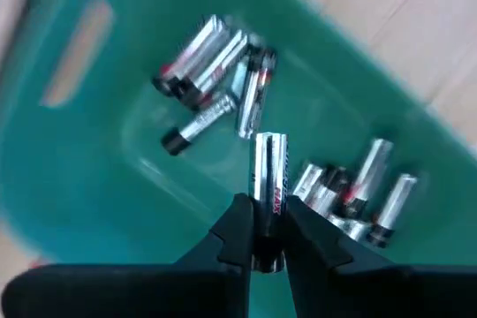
Would the black-and-silver battery at (268, 157) lead if the silvery battery at (365, 185) and the black-and-silver battery at (268, 157) got reeled in toward the camera together?
Yes

Would a leftward swipe starting at the black-and-silver battery at (268, 157), as seen by the camera, head toward the silvery battery at (365, 185)?
No

From the camera's view, to catch the black-and-copper battery at (262, 56) before it topples sideways into the silvery battery at (365, 185), put the support on its left or right side?
Right

By the rule that equal-sized things look smaller with distance, which of two equal-sized objects at these positions would seem largest, the black-and-silver battery at (268, 157) or the silvery battery at (365, 185)?
The black-and-silver battery

If y grows downward from the top of the photo, does the black-and-silver battery at (268, 157) have a bigger y than the black-and-copper battery at (262, 56)?
Yes

Reading the image from its top edge downward, does the black-and-copper battery at (262, 56) come after the silvery battery at (365, 185)?
No

